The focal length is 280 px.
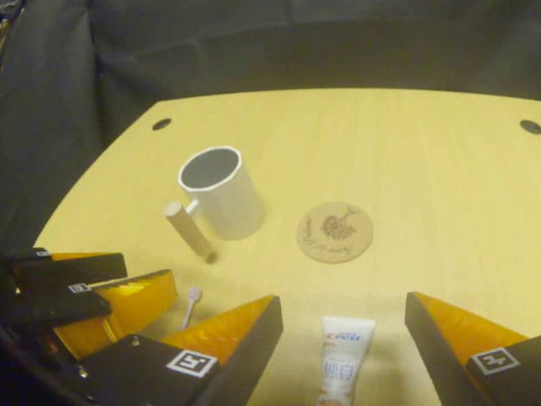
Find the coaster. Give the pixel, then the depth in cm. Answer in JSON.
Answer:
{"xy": [336, 232], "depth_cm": 31.2}

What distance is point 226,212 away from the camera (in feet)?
0.981

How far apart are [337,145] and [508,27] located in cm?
45.5

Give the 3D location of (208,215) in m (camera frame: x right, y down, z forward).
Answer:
(-0.069, 0.017, 0.303)

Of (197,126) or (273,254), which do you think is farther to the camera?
(197,126)

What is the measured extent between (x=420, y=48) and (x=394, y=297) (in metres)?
0.533

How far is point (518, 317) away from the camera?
170mm

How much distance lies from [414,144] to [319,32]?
1.176 ft

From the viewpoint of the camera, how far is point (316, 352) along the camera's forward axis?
0.739ft

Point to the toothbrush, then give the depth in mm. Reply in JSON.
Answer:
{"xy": [192, 299], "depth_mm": 287}

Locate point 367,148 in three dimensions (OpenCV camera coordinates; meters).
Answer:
(0.155, -0.100, 0.416)

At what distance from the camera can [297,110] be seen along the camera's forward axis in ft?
1.819

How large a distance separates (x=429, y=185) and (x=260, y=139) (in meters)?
0.312

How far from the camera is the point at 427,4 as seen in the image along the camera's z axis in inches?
12.84

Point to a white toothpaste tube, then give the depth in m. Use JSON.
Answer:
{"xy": [338, 376], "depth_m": 0.191}

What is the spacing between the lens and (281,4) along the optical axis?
463 mm

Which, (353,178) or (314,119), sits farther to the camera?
(314,119)

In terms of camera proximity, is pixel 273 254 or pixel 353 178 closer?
pixel 273 254

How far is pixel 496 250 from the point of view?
0.230 metres

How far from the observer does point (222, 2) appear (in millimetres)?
502
